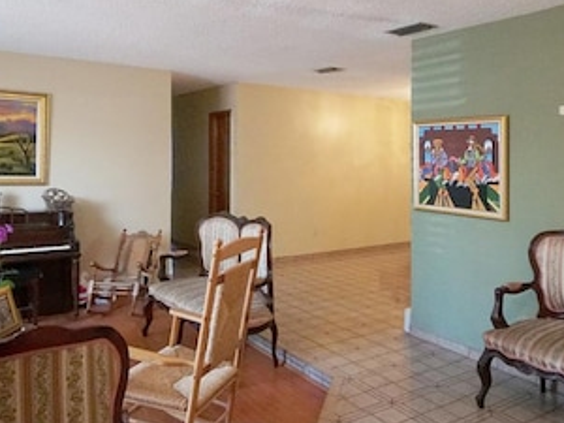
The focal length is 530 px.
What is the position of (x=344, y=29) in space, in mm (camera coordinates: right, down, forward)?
(477, -1367, 3821)

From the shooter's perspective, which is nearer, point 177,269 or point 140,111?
point 140,111

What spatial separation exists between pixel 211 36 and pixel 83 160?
2095mm

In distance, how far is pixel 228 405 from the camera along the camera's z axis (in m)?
2.87

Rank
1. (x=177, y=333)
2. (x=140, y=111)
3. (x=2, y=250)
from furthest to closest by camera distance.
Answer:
(x=140, y=111) → (x=2, y=250) → (x=177, y=333)

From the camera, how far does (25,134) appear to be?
5.18 meters

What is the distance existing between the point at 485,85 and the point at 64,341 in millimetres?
3150

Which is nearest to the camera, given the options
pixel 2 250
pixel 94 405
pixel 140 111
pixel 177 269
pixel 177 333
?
pixel 94 405

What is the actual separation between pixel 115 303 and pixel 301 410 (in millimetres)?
2856

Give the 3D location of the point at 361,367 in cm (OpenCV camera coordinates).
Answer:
(56, 105, 369)

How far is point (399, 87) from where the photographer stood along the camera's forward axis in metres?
6.82

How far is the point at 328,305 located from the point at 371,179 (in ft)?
10.7

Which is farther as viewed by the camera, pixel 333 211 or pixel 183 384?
pixel 333 211

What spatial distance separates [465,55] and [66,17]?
2865 millimetres

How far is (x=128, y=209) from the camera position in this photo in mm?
5767

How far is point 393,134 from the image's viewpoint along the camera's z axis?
26.6 ft

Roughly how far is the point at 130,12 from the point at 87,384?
2690 mm

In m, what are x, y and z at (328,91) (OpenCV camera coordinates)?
(0.67, -1.72, 7.33)

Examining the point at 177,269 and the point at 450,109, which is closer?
the point at 450,109

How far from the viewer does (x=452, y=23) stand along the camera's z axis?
3.59 m

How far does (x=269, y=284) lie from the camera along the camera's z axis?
3.86m

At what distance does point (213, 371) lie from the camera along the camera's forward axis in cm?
269

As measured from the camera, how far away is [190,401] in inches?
95.4
